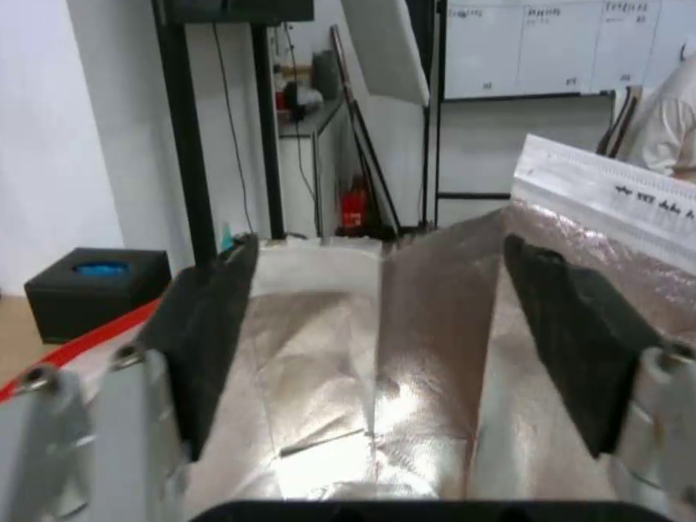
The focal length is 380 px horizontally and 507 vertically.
Length of the straight line joining the surface at (24, 245) and the surface at (123, 31) (centimeters)?
39.7 cm

Does the surface at (309, 327) lie farther from the camera than the surface at (81, 98)? Write 1 for yes and 0 for no.
0

Which is nearest the camera out of the surface at (467, 138) and the surface at (123, 31)?
the surface at (123, 31)

How far into the scene is the surface at (146, 230), counting from the camera (centimeters)?
82.6 cm

